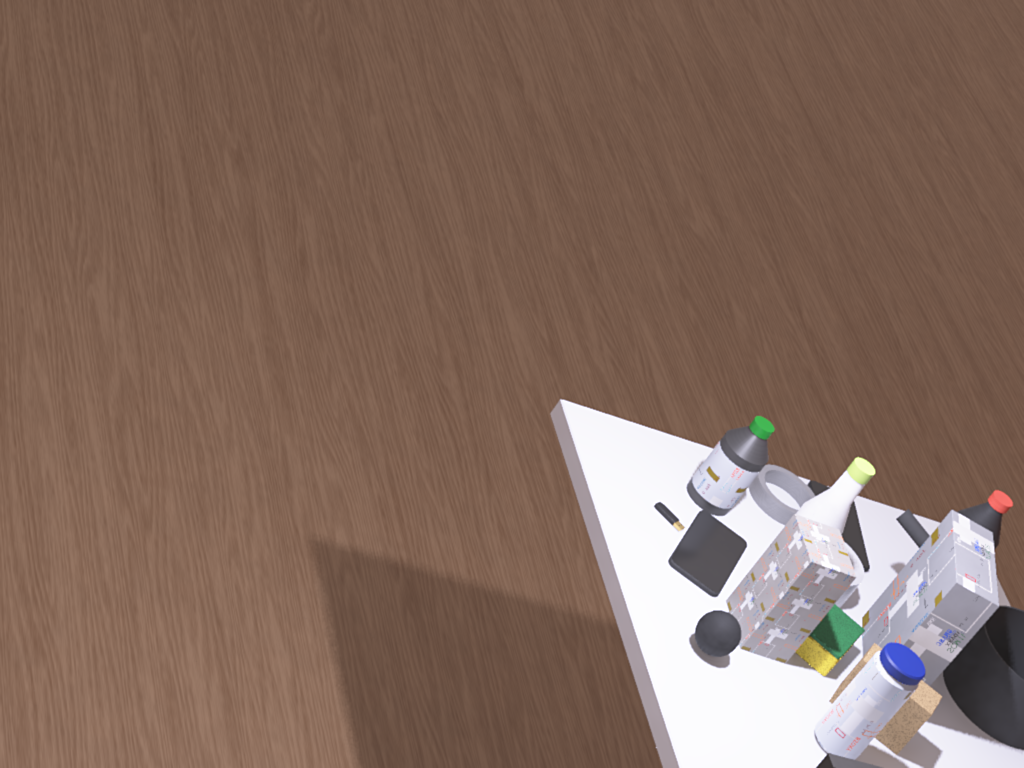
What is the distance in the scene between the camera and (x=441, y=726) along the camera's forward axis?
13.174 ft

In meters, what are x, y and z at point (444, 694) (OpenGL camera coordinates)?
(-0.102, -0.470, -4.078)

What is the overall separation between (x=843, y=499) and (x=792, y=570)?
13.1 cm

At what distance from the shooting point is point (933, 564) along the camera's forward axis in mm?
3385

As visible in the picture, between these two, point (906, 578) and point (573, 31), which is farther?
point (573, 31)

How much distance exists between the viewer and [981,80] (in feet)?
24.388

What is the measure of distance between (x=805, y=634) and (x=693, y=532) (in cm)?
22.0

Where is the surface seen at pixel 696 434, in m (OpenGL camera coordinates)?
(0.349, -0.095, -5.091)

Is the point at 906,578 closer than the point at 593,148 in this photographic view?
Yes

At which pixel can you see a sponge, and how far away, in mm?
(830,640), 3361 mm

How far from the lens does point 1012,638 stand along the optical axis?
3582mm

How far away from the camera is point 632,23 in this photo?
6435mm

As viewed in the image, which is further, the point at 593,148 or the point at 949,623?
the point at 593,148

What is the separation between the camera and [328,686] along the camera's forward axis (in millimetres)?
3947

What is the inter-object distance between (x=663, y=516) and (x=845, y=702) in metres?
0.376

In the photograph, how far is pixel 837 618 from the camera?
3.410m

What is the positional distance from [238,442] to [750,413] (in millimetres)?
1330

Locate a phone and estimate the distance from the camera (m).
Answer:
[708, 553], 3.426 m

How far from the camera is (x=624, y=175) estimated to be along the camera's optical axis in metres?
5.779
